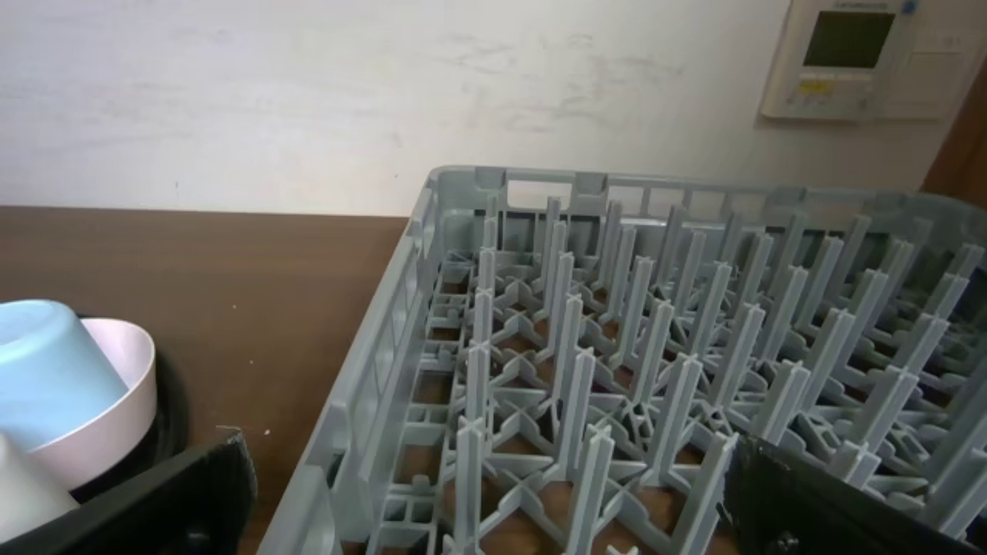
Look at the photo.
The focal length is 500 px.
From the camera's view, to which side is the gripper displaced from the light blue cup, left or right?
right
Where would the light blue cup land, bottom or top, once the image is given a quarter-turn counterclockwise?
bottom
